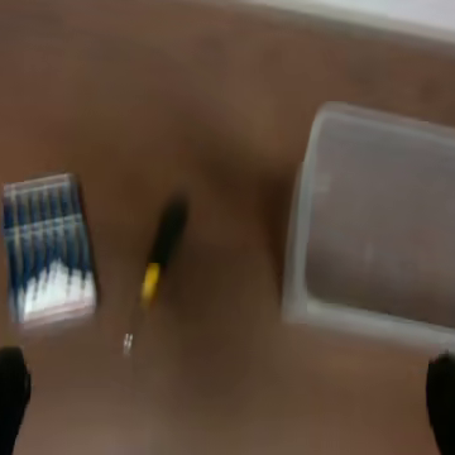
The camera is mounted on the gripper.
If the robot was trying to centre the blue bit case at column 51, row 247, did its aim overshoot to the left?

No.

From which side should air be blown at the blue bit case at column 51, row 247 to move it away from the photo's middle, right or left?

Right.

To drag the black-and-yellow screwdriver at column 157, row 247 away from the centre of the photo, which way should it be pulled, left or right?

Left.

